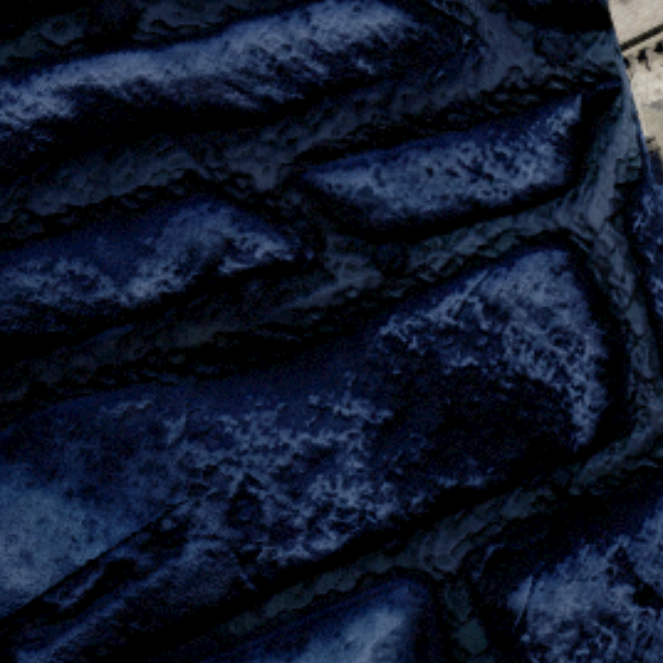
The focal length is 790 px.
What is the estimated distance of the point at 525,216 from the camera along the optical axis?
1.25 meters

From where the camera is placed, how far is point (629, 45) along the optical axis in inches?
1011

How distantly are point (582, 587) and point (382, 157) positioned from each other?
2.53 ft

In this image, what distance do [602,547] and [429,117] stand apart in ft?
2.49

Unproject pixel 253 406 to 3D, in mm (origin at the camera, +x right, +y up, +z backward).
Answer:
(-108, -103, -1180)

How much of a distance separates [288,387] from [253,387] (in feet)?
0.17

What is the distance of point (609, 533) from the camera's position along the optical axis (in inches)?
51.9

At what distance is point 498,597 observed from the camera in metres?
1.28

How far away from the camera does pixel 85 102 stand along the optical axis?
110 cm

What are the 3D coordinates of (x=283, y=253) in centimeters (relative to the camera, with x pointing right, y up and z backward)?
(-7, 12, -117)

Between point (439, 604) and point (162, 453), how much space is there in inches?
19.2

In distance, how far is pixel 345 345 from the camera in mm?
1203

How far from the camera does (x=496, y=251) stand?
4.07ft

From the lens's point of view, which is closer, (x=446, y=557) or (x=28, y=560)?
(x=28, y=560)

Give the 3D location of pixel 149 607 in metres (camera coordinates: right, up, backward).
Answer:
(-0.25, -0.38, -1.17)

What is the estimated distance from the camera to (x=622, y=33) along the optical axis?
1012 inches

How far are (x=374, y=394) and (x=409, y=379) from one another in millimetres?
59

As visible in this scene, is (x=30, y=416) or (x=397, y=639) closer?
(x=30, y=416)

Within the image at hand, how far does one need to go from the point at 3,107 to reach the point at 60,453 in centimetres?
48

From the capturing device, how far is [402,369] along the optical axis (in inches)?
48.2
